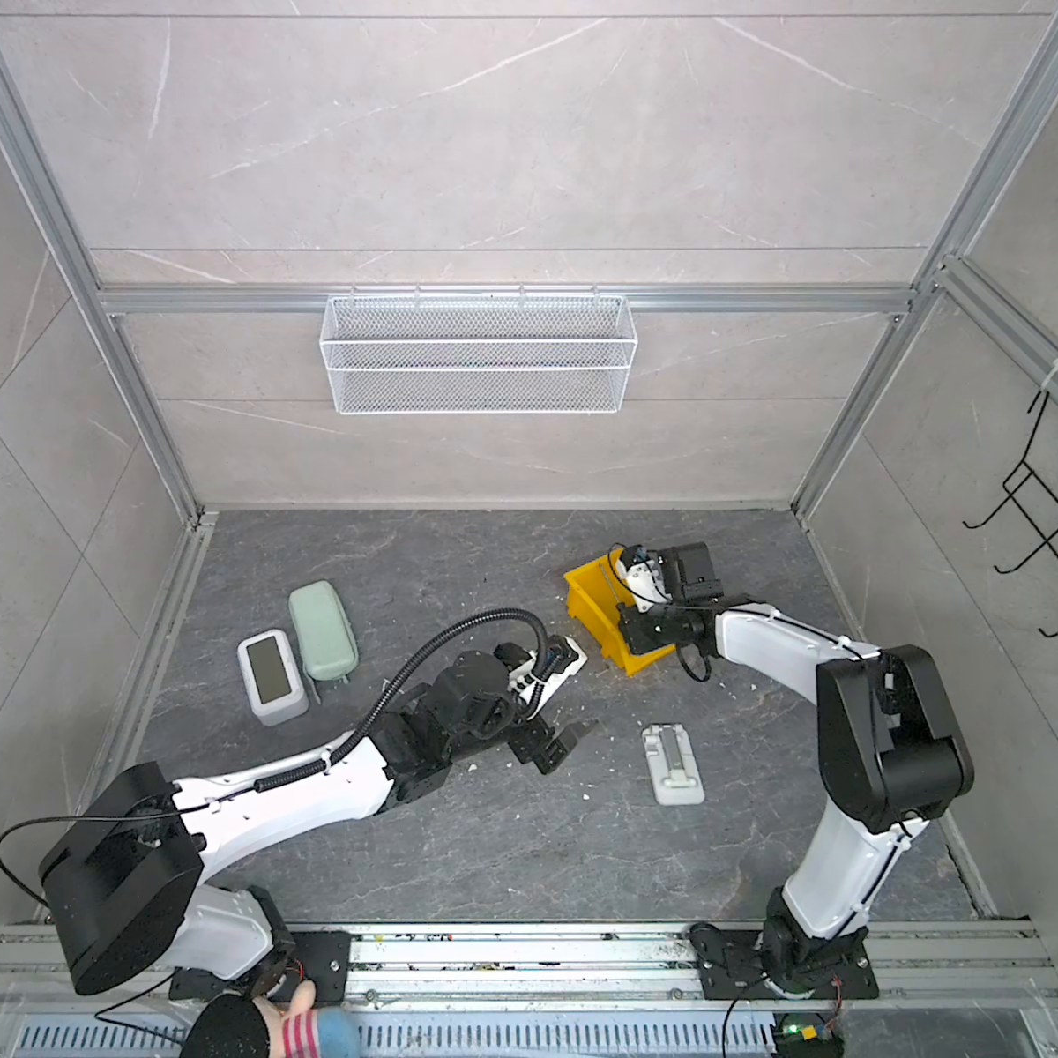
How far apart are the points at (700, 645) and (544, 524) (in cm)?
51.3
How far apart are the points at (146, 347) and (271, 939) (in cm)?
86.6
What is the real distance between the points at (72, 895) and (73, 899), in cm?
0.3
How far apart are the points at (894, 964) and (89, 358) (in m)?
1.351
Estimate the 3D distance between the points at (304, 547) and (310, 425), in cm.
22.0
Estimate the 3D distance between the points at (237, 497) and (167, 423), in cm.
19.2
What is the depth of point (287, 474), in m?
1.222
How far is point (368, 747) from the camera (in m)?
0.579
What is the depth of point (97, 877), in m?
0.446
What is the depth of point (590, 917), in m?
0.791
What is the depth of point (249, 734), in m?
0.942
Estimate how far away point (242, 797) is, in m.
0.477
